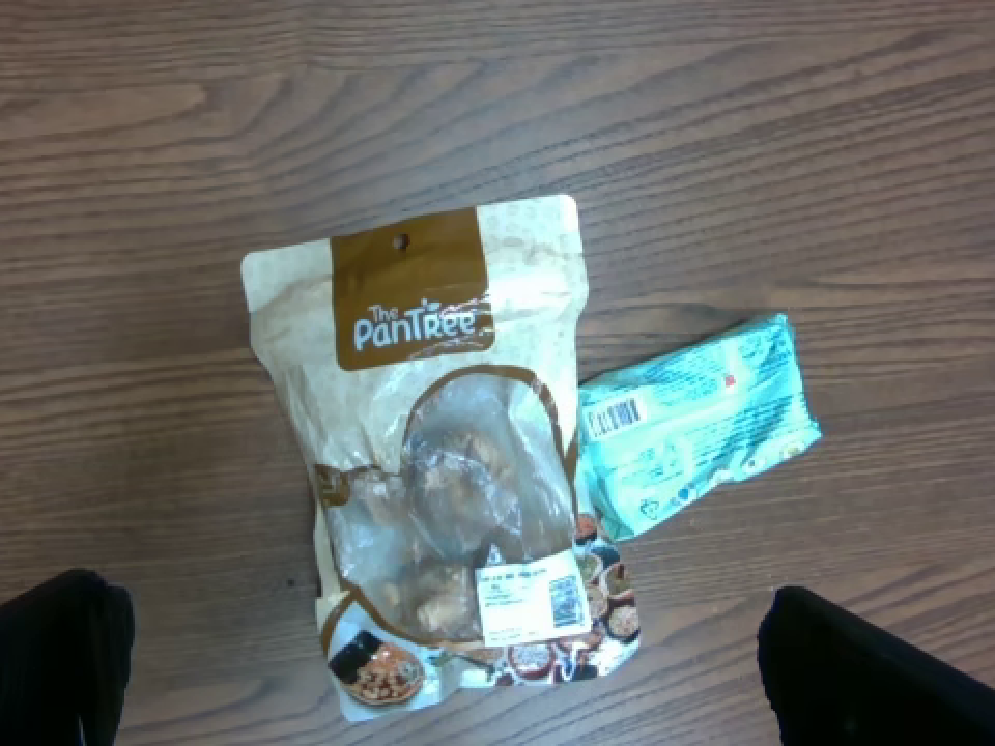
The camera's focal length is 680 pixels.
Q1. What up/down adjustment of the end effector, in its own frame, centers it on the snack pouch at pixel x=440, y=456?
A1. 3.6 in down.

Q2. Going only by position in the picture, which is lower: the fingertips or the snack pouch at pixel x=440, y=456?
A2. The fingertips.

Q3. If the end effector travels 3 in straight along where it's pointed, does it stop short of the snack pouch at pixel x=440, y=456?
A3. Yes.

